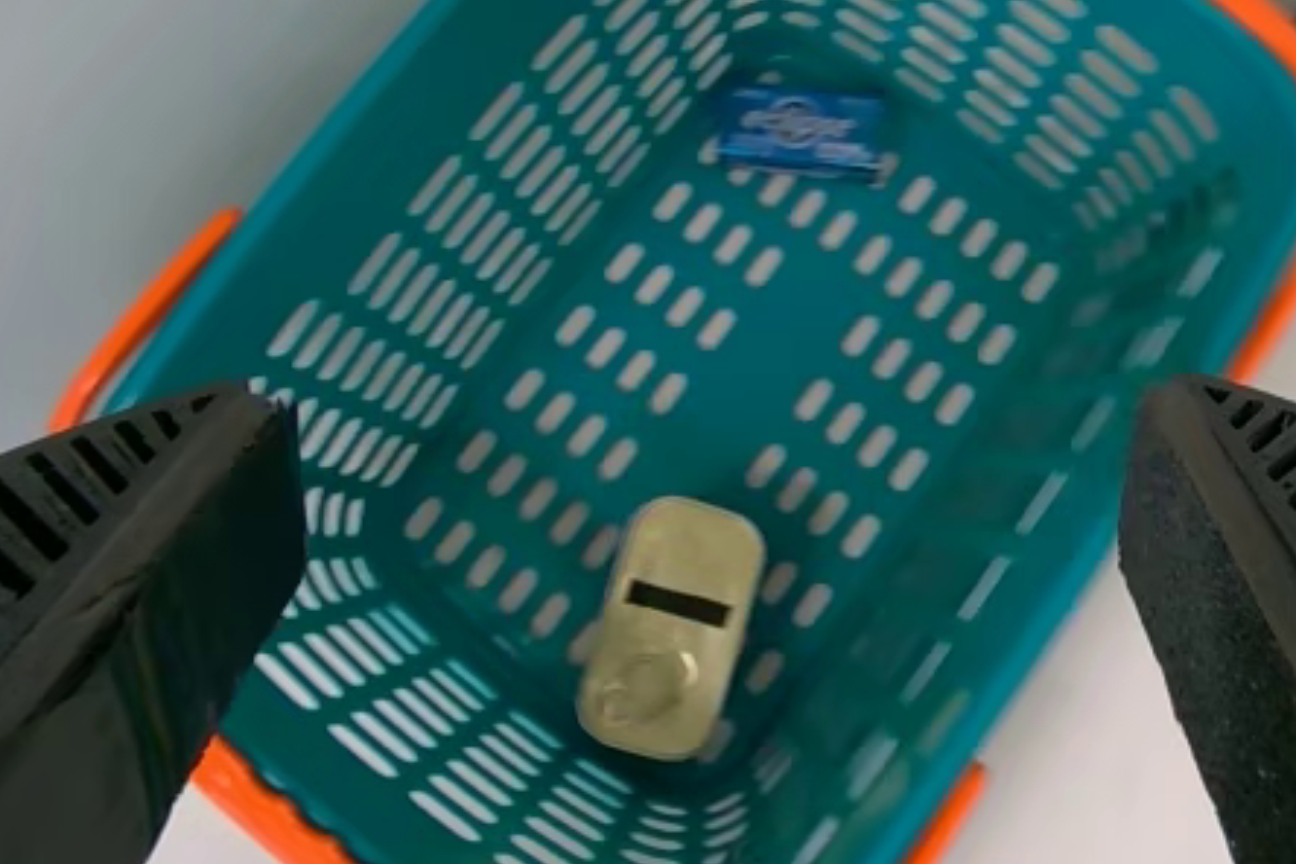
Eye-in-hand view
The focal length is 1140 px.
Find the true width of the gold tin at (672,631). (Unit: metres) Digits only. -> 0.057
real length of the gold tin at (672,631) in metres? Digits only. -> 0.100
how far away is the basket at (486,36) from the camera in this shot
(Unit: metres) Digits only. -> 0.369
